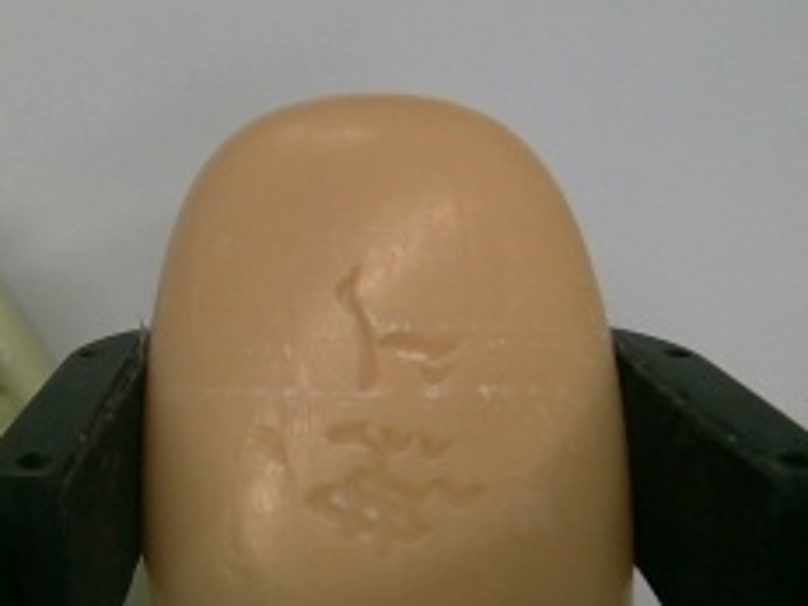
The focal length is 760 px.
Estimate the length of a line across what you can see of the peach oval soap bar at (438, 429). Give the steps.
Physical size ≈ 5.0 cm
Edges: (148, 429), (620, 429)
Size in the image = 620 - 148 = 472 px
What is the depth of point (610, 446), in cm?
7.9
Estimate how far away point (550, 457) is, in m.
0.074
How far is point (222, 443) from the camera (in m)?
0.075
